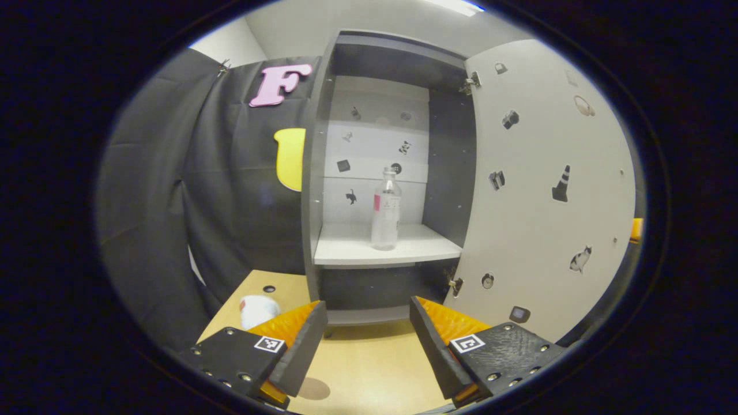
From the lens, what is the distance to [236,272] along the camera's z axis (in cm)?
76.2

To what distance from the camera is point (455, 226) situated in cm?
46.7

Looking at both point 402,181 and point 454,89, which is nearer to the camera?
point 454,89

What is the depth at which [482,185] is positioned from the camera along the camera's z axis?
1.137ft

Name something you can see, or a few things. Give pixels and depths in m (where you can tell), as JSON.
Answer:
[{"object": "pale wooden table", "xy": [363, 369]}, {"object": "cabinet shelf", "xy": [351, 249], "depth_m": 0.420}]

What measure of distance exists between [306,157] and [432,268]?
0.54m

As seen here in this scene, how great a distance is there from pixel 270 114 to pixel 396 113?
559 millimetres

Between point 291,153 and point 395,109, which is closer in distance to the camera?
point 395,109

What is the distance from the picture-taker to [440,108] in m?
0.49

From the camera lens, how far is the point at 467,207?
0.42 m

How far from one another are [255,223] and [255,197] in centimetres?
13.3

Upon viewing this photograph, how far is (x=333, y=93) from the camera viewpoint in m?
0.51

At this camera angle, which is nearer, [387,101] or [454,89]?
[454,89]

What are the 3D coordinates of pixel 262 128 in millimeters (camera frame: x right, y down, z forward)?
(-475, -422, 648)

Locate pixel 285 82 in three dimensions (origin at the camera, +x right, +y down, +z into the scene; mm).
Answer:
(-409, -720, 615)

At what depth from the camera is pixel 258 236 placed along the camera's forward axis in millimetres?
745

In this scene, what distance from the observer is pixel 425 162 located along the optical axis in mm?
623

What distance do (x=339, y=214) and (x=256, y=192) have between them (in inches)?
16.29
